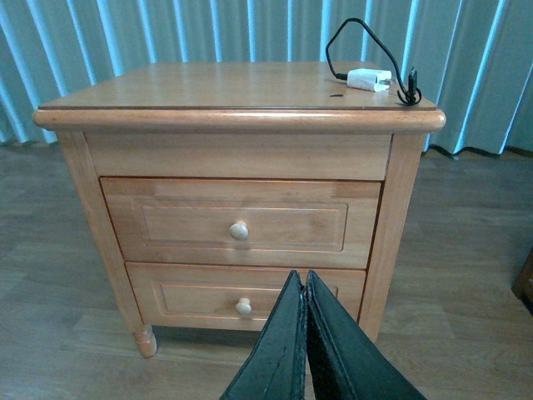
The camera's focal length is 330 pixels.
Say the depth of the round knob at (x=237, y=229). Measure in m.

0.445m.

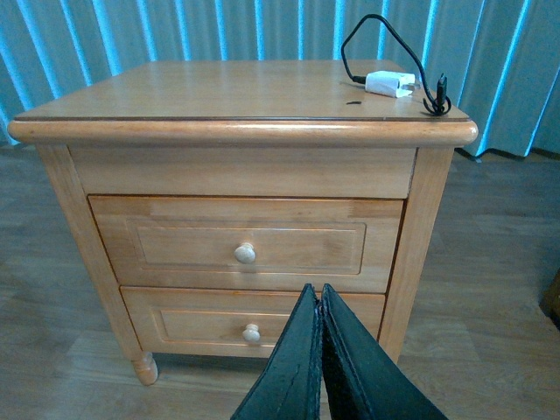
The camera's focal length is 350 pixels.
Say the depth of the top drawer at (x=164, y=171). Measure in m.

0.386m.

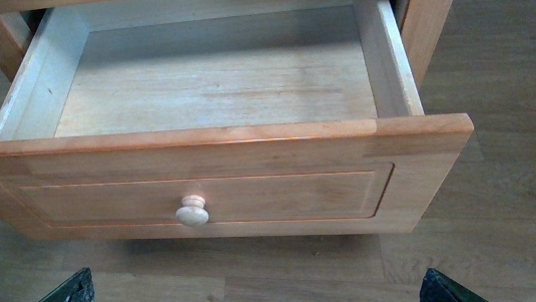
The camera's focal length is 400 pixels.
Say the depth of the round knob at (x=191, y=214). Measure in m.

0.301m.

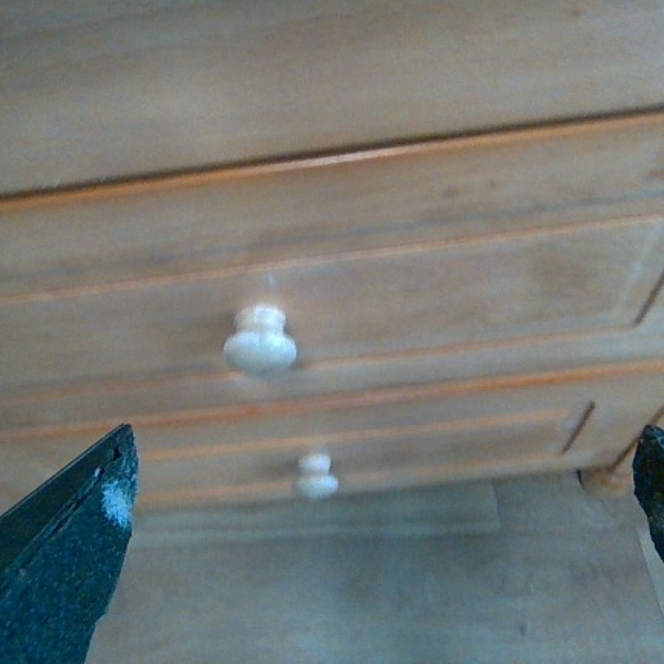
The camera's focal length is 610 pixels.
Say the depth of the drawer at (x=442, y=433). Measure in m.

0.321m.

